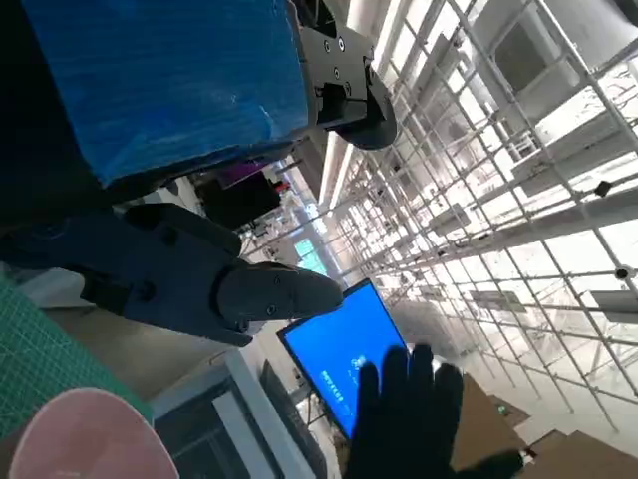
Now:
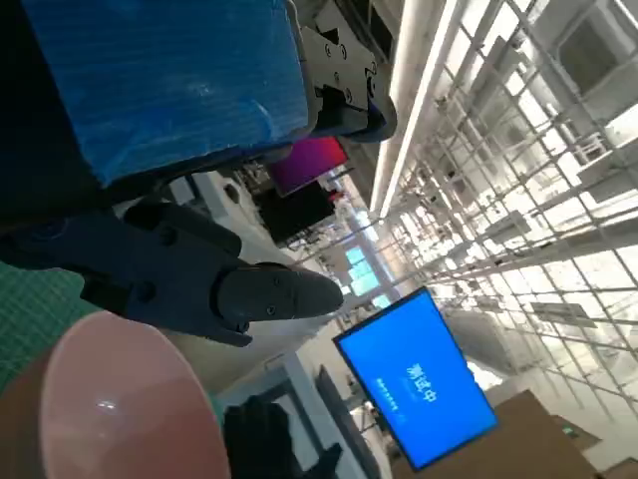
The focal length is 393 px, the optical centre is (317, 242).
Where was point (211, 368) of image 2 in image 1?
[152, 367]
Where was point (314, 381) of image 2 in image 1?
[258, 377]
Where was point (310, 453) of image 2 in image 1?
[255, 451]
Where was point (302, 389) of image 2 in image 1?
[245, 386]
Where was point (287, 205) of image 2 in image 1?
[231, 196]
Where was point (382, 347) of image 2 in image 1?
[327, 340]
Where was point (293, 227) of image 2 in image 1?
[238, 219]
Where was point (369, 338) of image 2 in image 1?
[314, 331]
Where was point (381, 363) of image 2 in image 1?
[327, 356]
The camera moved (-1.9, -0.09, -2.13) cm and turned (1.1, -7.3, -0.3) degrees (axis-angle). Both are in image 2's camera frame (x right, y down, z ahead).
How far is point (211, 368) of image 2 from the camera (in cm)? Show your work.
In image 1: (152, 367)
Lens distortion: small
Without the rotation = (152, 367) rotated by (-1.1, 7.3, 0.3) degrees = (207, 369)
Shift in x = 207 − 211 = -4 px, too small to triangulate
Estimated depth ≈ 189.4 cm
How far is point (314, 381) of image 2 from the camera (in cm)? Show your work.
In image 1: (258, 377)
Lens distortion: small
Without the rotation = (258, 377) rotated by (-1.1, 7.3, 0.3) degrees = (308, 384)
Shift in x = 308 − 314 = -6 px, too small to triangulate
Estimated depth ≈ 108.4 cm
